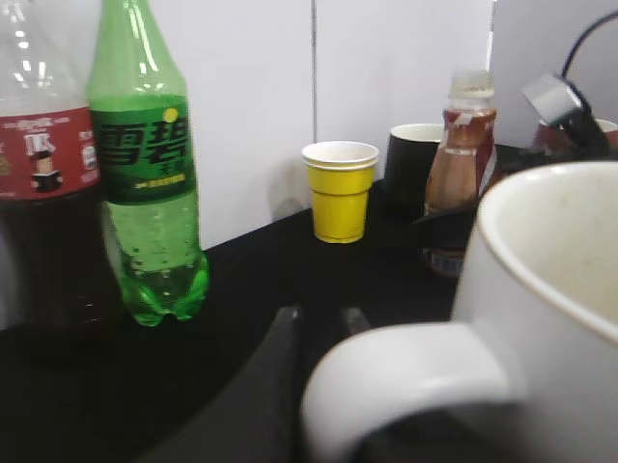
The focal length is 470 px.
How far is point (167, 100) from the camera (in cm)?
28.2
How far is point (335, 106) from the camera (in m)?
0.52
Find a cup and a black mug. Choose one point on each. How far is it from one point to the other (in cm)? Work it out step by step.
Cup: pixel (340, 166), depth: about 40.9 cm
Black mug: pixel (412, 144), depth: about 46.7 cm
Difference in the image plane: about 8.0 cm
Depth difference = 46.7 - 40.9 = 5.8 cm
Distance = sqrt(difference in the image plane^2 + depth difference^2) = sqrt(8.0^2 + 5.8^2) = 9.9 cm
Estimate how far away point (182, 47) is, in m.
0.37
